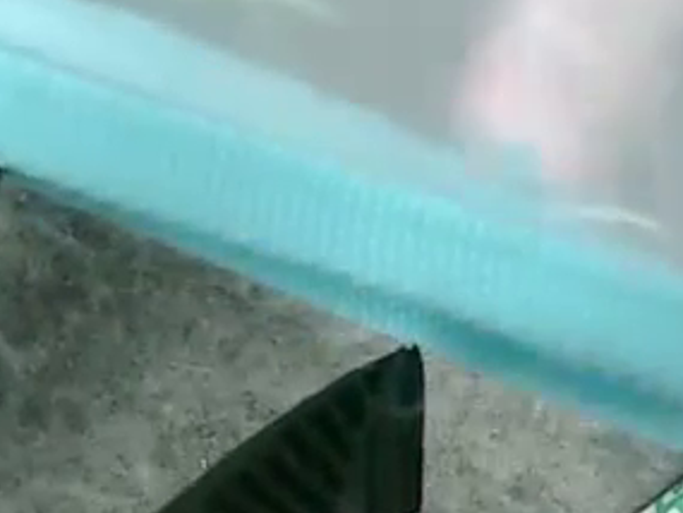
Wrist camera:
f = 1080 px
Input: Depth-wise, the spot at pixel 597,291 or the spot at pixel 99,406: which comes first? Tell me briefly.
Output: Looks like the spot at pixel 597,291.
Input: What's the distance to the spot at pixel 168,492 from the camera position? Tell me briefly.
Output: Roughly 9.8 inches from the viewpoint.
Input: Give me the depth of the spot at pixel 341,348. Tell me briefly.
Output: Close to 9.1 inches.
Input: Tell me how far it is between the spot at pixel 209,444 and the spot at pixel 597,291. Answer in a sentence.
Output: That's roughly 5.7 inches.
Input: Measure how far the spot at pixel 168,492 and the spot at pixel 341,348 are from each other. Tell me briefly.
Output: 2.1 inches or so.
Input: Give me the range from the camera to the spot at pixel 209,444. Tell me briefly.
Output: Around 9.6 inches.
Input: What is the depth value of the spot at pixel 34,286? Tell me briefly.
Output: Roughly 9.4 inches from the viewpoint.
